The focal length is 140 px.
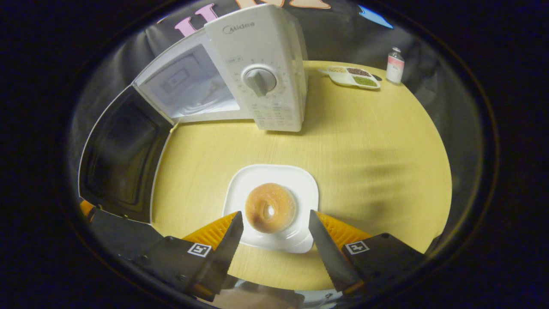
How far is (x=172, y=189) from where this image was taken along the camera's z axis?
264 millimetres

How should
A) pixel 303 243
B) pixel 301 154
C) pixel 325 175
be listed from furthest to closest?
pixel 301 154 > pixel 325 175 > pixel 303 243

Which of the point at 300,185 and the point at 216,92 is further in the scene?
the point at 216,92

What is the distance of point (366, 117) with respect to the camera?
22.7 cm

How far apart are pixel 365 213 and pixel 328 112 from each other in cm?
22.4

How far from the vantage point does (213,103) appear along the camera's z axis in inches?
11.30

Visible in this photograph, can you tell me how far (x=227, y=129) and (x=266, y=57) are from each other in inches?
8.70

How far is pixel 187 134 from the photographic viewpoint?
1.129 feet

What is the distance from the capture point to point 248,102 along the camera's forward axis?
190 mm

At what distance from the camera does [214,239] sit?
8.3 centimetres

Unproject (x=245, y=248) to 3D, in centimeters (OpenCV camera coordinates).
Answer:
(-4.6, 16.2, 17.1)

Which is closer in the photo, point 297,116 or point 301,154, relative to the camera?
point 297,116

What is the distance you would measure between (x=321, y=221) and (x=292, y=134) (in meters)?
0.181

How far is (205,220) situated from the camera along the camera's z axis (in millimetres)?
209

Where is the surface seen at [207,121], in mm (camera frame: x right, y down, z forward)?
(-191, -118, 342)

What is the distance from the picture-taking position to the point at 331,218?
12.0 centimetres

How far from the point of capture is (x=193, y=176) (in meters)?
0.264

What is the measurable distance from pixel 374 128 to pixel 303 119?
146mm

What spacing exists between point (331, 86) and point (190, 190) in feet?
1.482

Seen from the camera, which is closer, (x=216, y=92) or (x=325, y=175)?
(x=325, y=175)

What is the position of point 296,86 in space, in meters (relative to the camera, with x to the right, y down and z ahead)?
(0.028, -0.106, 0.155)

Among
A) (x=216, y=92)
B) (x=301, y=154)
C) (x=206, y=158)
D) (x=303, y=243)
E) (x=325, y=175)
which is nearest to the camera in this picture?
(x=303, y=243)

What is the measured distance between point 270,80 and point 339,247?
0.198m
